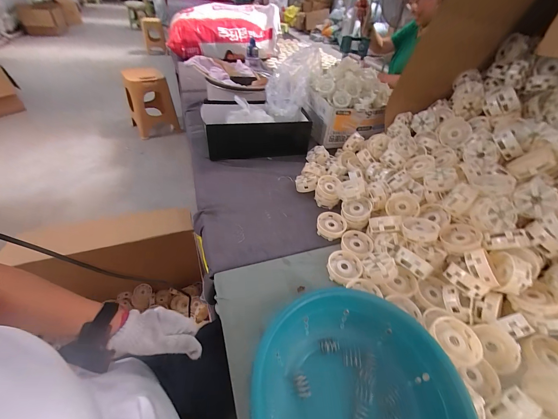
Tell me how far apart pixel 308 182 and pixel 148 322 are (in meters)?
0.47

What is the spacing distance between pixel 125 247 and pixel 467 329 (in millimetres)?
1028

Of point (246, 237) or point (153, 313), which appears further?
point (246, 237)

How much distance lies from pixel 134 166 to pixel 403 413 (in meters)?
2.14

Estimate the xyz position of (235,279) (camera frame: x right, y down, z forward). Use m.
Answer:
(-0.085, 0.139, 0.486)

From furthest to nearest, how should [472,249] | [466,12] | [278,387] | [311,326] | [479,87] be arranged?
[479,87] → [466,12] → [472,249] → [311,326] → [278,387]

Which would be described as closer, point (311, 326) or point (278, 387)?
point (278, 387)

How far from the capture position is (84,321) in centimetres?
36.2

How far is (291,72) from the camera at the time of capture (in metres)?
0.88

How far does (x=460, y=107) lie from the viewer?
667 millimetres

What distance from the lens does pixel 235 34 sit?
73.36 inches

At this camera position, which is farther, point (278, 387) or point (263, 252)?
point (263, 252)

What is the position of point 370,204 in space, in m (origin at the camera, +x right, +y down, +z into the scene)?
(0.211, -0.013, 0.569)

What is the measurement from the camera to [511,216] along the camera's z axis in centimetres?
44.1

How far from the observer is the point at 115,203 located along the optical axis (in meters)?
1.60

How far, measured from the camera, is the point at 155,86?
7.666 feet

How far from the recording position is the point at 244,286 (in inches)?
18.87

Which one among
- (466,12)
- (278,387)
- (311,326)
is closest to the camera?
(278,387)

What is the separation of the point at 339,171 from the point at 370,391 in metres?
0.49

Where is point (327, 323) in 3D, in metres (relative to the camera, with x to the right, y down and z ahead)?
(0.080, 0.188, 0.406)

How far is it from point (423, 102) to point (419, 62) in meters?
0.18

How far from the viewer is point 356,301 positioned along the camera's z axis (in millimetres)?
392

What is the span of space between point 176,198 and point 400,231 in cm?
143.2
